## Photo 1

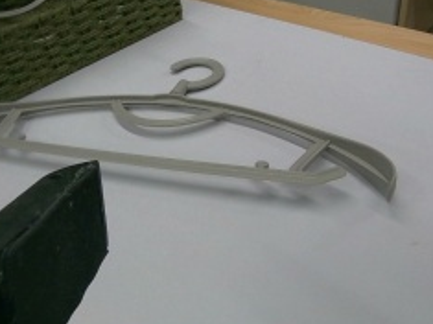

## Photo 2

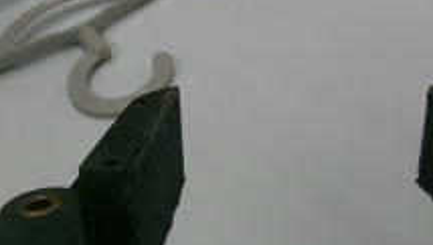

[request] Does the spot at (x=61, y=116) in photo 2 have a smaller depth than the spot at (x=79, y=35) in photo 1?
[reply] Yes
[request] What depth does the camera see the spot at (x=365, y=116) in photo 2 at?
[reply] 232 millimetres
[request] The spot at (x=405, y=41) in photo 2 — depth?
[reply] 264 millimetres
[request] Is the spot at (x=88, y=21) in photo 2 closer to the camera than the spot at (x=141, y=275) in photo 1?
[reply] No
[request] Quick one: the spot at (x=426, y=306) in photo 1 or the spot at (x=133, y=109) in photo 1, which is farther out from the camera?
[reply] The spot at (x=133, y=109) in photo 1
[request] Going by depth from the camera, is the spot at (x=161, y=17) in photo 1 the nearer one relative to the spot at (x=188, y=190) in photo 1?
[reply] No
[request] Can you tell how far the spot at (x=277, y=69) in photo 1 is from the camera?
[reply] 422 millimetres
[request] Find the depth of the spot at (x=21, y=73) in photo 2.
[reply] 298 millimetres
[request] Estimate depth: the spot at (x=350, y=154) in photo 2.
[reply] 217 millimetres
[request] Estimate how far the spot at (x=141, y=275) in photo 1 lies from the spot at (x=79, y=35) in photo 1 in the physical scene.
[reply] 322 millimetres
